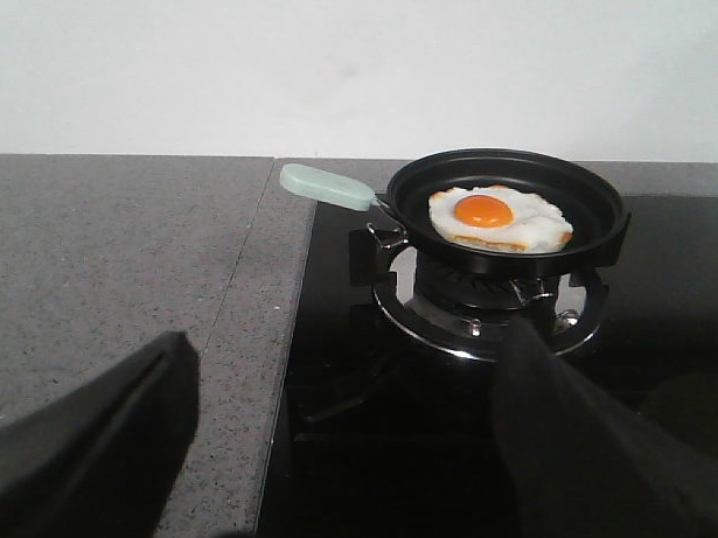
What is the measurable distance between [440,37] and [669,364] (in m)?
0.40

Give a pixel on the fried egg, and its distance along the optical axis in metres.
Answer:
[499,218], 0.409 metres

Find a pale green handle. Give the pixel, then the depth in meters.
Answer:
(327,186), 0.371 meters

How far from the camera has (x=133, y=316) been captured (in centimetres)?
44.3

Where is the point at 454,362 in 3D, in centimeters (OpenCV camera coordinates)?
(6.5, 6.4, 39.3)

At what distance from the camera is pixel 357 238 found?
41.7 cm

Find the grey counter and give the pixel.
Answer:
(116, 274)

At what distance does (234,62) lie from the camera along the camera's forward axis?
2.078 ft

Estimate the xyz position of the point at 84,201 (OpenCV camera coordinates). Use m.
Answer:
(-0.286, -0.071, 0.601)

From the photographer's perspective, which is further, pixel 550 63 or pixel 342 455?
pixel 550 63

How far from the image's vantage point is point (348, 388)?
1.240ft

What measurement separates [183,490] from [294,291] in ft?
0.62

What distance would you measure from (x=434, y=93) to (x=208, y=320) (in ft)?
1.24

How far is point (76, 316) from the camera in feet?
1.45

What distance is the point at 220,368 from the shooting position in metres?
0.40

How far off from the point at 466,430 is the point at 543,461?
0.863 feet

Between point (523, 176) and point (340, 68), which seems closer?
point (523, 176)

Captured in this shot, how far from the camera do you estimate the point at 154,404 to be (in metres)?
0.09

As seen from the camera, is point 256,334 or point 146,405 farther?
point 256,334

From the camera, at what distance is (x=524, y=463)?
0.340 feet
